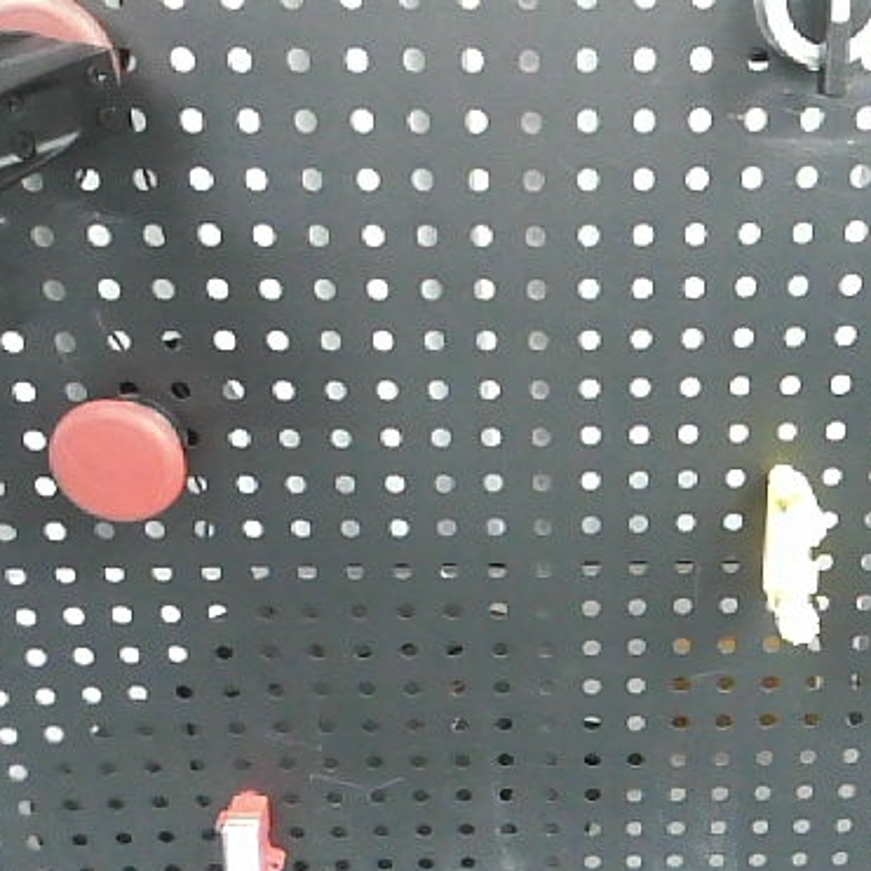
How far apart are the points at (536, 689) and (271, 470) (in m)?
0.118
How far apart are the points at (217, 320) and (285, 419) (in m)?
0.035
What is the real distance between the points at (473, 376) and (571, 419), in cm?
3.4
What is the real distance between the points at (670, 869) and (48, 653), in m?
0.239
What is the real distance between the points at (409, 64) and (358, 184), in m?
0.036
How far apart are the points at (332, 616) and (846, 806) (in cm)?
20.2
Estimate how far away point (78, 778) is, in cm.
42.1
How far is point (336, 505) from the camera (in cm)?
37.5
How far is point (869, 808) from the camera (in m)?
0.434
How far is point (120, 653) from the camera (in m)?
0.400
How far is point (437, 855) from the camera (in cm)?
44.0
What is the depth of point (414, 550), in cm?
38.4
